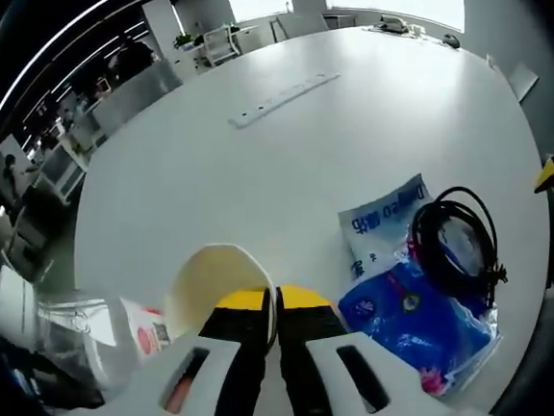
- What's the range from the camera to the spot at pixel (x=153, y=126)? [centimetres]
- 46.2 cm
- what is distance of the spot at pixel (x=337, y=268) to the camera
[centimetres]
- 16.7 cm
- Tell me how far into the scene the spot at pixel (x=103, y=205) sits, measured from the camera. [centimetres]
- 31.3 cm
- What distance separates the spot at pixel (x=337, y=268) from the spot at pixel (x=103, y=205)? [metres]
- 0.446 m
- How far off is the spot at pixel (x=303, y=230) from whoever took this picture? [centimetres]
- 19.6 cm
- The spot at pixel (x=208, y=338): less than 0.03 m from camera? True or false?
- False
